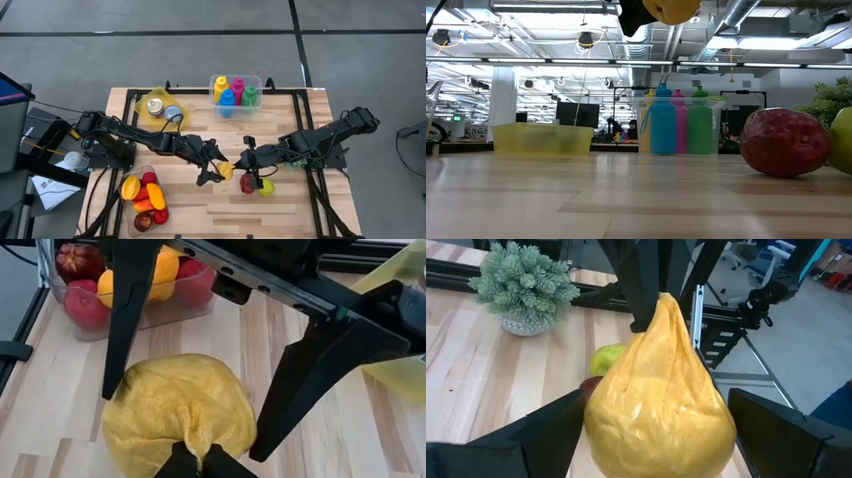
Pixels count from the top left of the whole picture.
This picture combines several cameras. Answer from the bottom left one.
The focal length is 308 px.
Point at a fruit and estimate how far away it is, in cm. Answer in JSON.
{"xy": [88, 307], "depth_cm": 41.5}
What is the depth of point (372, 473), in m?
0.363
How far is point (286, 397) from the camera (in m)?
0.145
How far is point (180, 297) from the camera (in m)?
0.441
